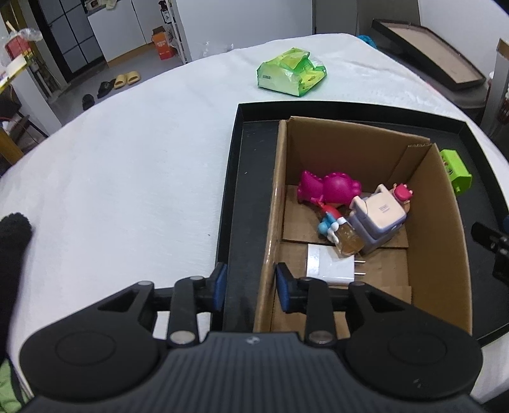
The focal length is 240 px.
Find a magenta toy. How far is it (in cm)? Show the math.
Position in the image: (336, 187)
Edges: (328, 203), (330, 173)
Span in pixels = √((330 − 328)² + (203 − 173)²) = 30 px
Real span ≈ 3.0 cm
Distance = focal length × real span ÷ span in pixels = 240 × 3.0 ÷ 30 = 24.0 cm
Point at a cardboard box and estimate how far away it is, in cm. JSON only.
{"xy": [421, 267], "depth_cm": 18.0}
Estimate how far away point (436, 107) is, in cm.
34.7
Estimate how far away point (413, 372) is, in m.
0.04
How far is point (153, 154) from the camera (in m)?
0.35
